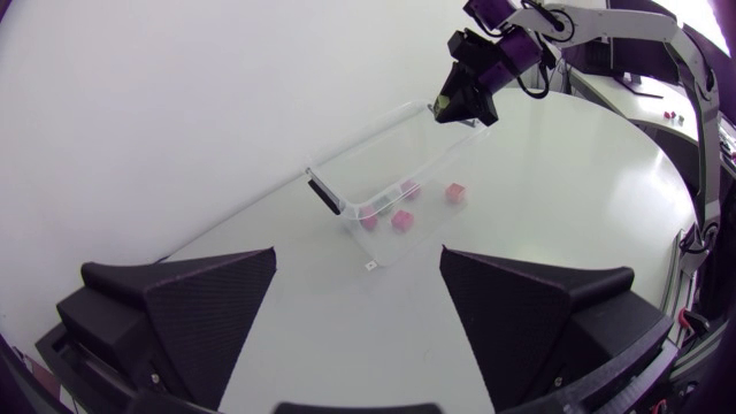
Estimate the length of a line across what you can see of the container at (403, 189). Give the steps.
Real size ≈ 23.9 cm
Edges: (373, 123), (447, 220)
Apparent size = √((447 - 373)² + (220 - 123)²) = 122 px
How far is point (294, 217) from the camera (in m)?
0.599
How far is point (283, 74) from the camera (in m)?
0.590
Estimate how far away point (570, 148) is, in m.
0.529
